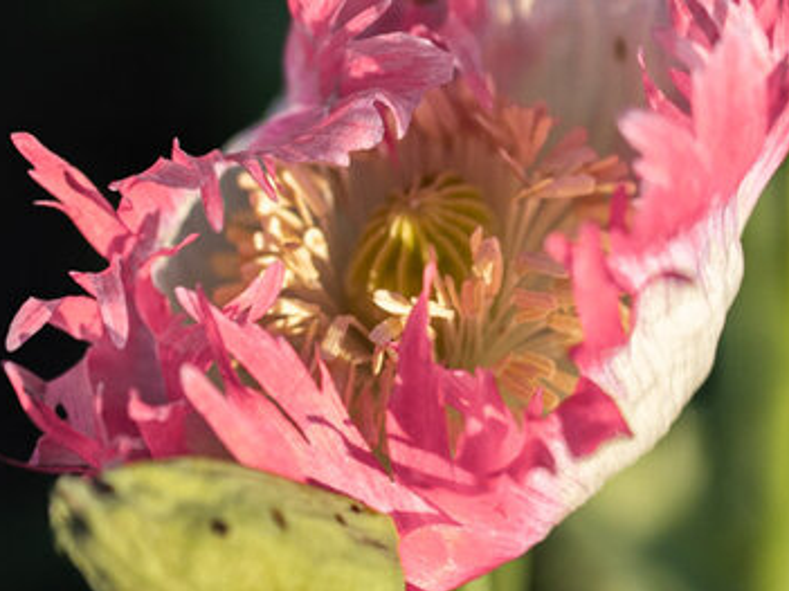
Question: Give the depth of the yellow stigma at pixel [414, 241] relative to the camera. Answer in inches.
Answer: approx. 6.9in

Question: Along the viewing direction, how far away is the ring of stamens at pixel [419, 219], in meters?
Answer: approx. 0.174m

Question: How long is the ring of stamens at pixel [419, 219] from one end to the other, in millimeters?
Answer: approx. 31mm

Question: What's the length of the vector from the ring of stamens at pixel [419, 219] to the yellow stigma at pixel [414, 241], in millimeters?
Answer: approx. 2mm

